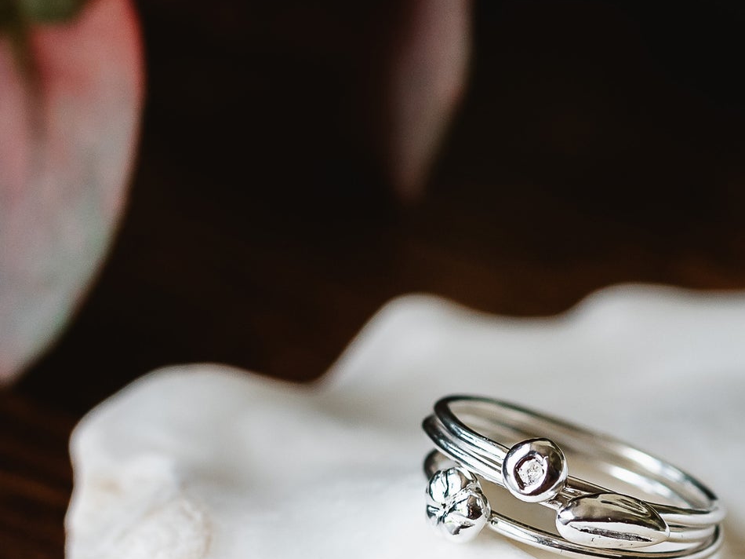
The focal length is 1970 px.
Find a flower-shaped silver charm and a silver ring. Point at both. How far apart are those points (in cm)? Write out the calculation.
Flower-shaped silver charm: at (456, 504), depth ≈ 12.8 cm
Silver ring: at (560, 492), depth ≈ 13.3 cm
Difference across the image ≈ 0.7 cm
Depth difference = 13.3 − 12.8 = 0.5 cm
Total distance = √(difference across the image² + depth difference²) = √(0.7² + 0.5²) = 0.9 cm
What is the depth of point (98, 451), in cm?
14.6
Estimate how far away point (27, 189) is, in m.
0.157
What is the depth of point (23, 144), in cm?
15.7
